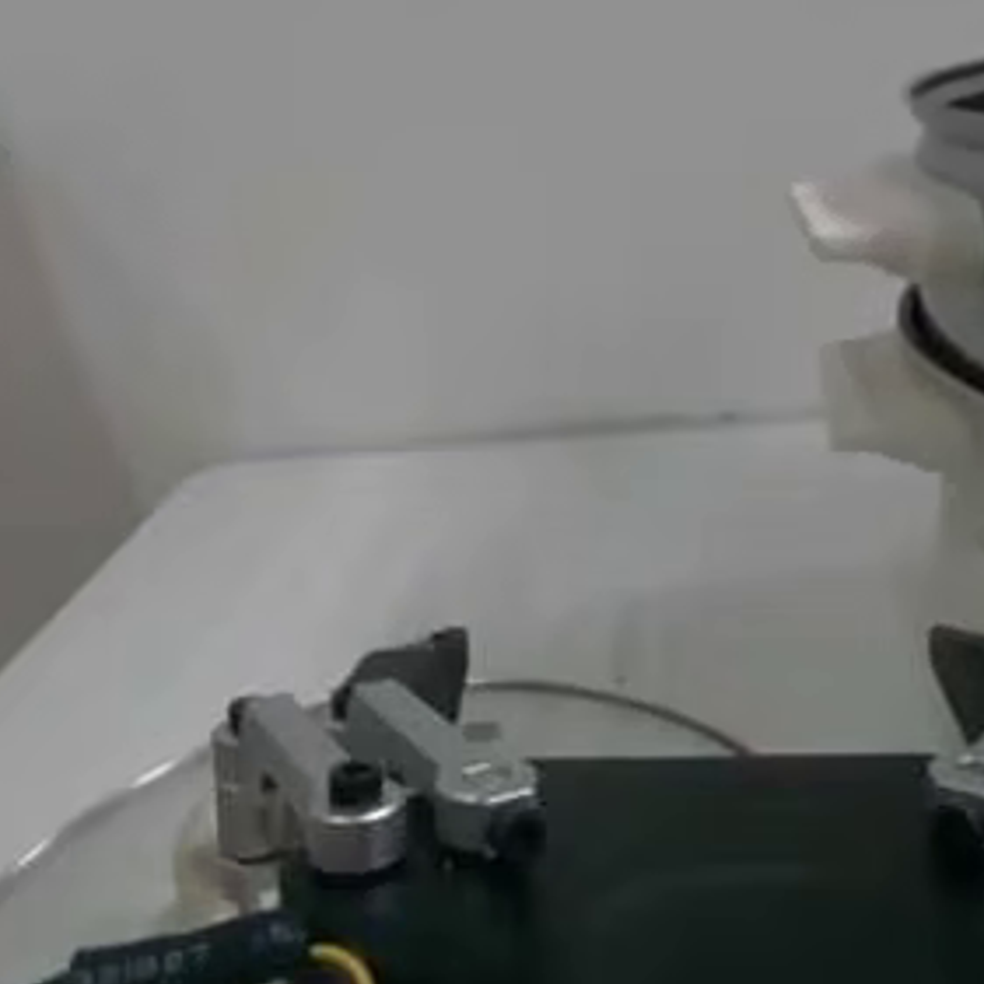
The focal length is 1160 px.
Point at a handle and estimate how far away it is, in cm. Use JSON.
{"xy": [884, 218], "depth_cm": 30.7}
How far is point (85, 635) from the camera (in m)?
0.537
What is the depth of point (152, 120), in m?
0.656
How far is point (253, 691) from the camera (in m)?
0.476
